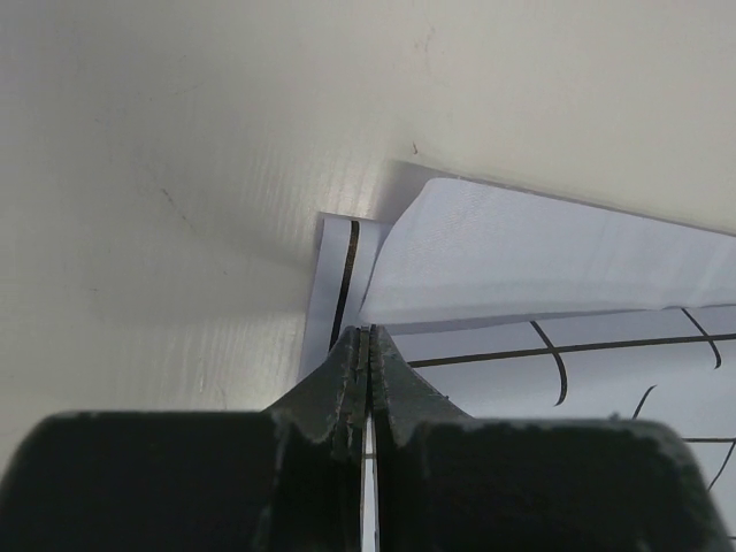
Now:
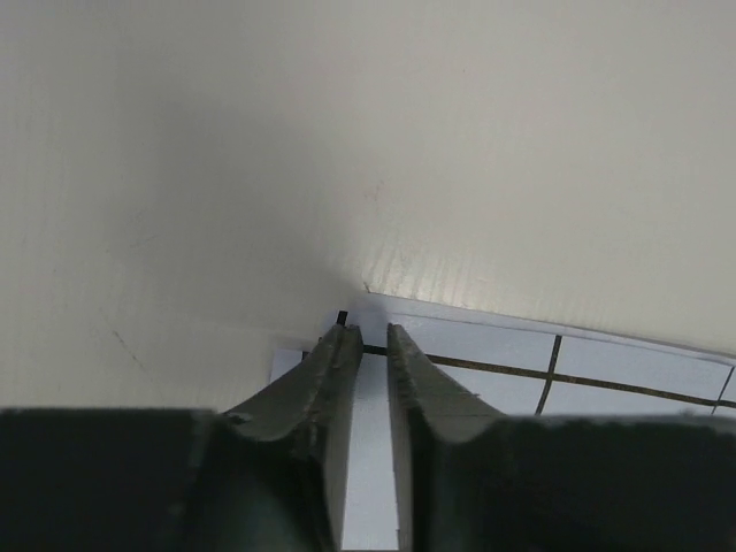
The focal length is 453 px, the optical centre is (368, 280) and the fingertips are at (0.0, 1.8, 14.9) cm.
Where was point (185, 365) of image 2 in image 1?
[236, 229]
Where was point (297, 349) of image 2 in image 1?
[347, 218]
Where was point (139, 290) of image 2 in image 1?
[188, 146]
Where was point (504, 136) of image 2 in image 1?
out of view
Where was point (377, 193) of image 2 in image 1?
[428, 43]
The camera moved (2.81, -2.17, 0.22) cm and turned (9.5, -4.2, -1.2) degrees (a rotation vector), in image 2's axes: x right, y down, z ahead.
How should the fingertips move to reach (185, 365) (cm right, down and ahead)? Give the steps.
Same point in image 1: (236, 229)
Lens distortion: small
Corrected for the turn = (236, 229) rotated by (-9.5, 4.2, 1.2) degrees = (272, 302)
Parallax in x = 272 - 185 = 87 px
Pixels from centre = 272 - 368 = -96 px
Depth = (focal length · move right - pixels from centre · move ahead) / parallax = (453 · 2.81 - (-96) · 0.22) / 87 = (1272.93 - (-21.12)) / 87 = 1294.05 / 87 = 14.9 cm
Right of the camera = (x - centre x) · depth / focal length = (185 - 368) · 14.9 / 453 = -6.0 cm
Down from the camera = (y - centre y) · depth / focal length = (365 - 280) · 14.9 / 453 = 2.8 cm
Offset = (right, down, depth) - fingertips = (-6.0, 2.8, 14.9) - (0.0, 1.8, 14.9) = (-6.0, 1.0, 0.0) cm
Would the fingertips close on that exact spot? no
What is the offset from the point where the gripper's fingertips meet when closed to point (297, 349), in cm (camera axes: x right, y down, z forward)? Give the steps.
Same point in image 1: (347, 218)
Lens distortion: small
Corrected for the turn = (347, 218) rotated by (-9.5, 4.2, 1.2) degrees = (381, 293)
Parallax in x = 381 - 297 = 84 px
Pixels from centre = 381 - 368 = 13 px
Depth = (focal length · move right - pixels from centre · move ahead) / parallax = (453 · 2.81 - 13 · 0.22) / 84 = (1272.93 - 2.86) / 84 = 1270.07 / 84 = 15.1 cm
Right of the camera = (x - centre x) · depth / focal length = (297 - 368) · 15.1 / 453 = -2.4 cm
Down from the camera = (y - centre y) · depth / focal length = (349 - 280) · 15.1 / 453 = 2.3 cm
Offset = (right, down, depth) - fingertips = (-2.4, 2.3, 15.1) - (0.0, 1.8, 14.9) = (-2.4, 0.5, 0.2) cm
Would the fingertips close on that exact spot? maybe
